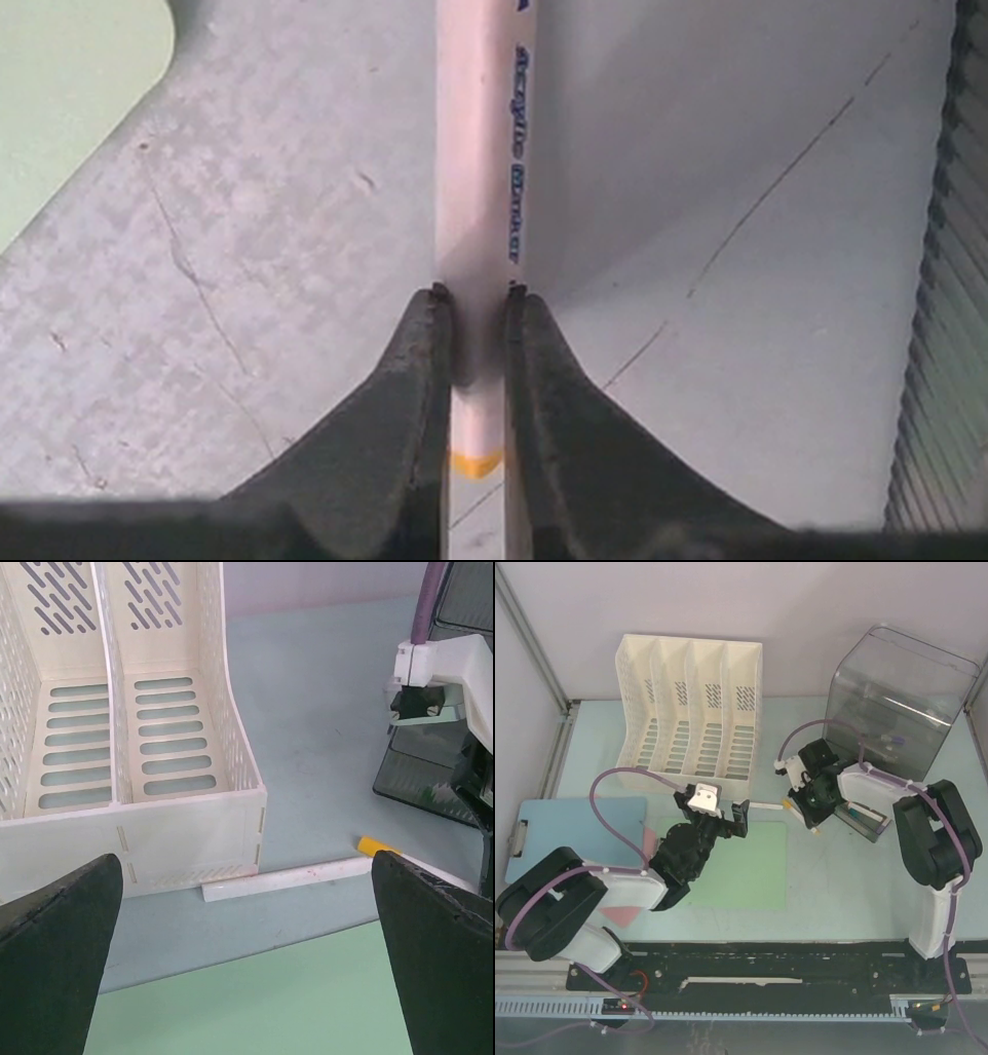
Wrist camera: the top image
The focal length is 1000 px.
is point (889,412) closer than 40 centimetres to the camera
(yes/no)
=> Yes
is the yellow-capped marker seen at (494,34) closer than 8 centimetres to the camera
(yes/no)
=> No
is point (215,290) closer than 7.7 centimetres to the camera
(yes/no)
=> No
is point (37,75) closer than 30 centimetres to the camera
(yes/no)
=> Yes
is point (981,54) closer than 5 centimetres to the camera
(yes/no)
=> No
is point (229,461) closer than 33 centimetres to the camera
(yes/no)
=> Yes
